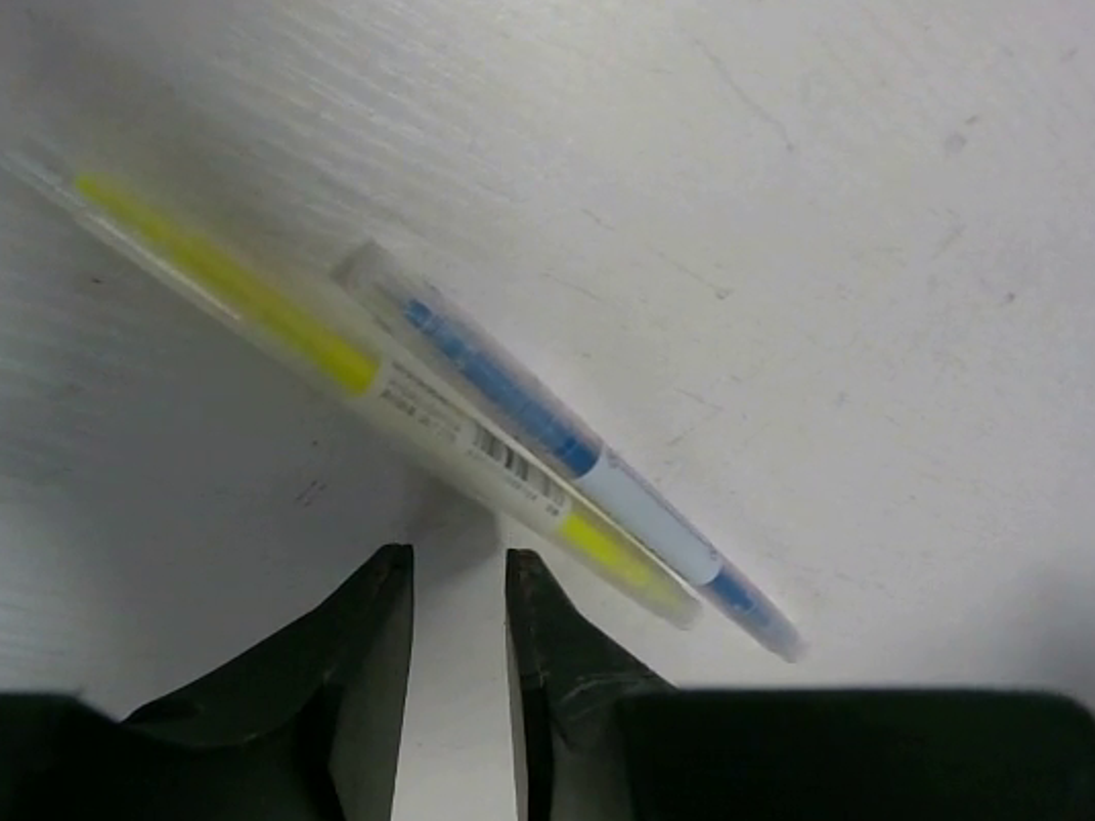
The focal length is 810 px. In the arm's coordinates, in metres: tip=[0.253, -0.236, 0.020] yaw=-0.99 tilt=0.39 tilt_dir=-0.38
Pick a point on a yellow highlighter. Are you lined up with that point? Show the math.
Yellow highlighter: pixel (400, 396)
Spot straight below the gripper: (447, 541)
Error right in the picture ≈ -0.007 m
Error up in the picture ≈ 0.035 m
Picture right, in the arm's axes = (cos(yaw), sin(yaw)) = (cos(-0.99), sin(-0.99)) = (0.549, -0.836)
Picture up, in the arm's axes = (-sin(yaw), cos(yaw)) = (0.836, 0.549)
Move = error right × picture right + error up × picture up = -0.007 × (0.549, -0.836) + 0.035 × (0.836, 0.549) = (0.025, 0.025) m
Target = tip + move = (0.253, -0.236) + (0.025, 0.025) = (0.278, -0.211) m
Length of the move = √(0.025² + 0.025²) = 0.035 m
Lined up (within 0.02 m)? 0.035 ≥ 0.02, so no
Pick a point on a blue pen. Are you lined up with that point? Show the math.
Blue pen: pixel (412, 312)
Spot straight below the gripper: (447, 541)
Error right in the picture ≈ -0.004 m
Error up in the picture ≈ 0.050 m
Picture right, in the arm's axes = (cos(yaw), sin(yaw)) = (cos(-0.99), sin(-0.99)) = (0.549, -0.836)
Picture up, in the arm's axes = (-sin(yaw), cos(yaw)) = (0.836, 0.549)
Move = error right × picture right + error up × picture up = -0.004 × (0.549, -0.836) + 0.050 × (0.836, 0.549) = (0.040, 0.031) m
Target = tip + move = (0.253, -0.236) + (0.040, 0.031) = (0.293, -0.205) m
Length of the move = √(0.040² + 0.031²) = 0.051 m
Lined up (within 0.02 m)? 0.051 ≥ 0.02, so no
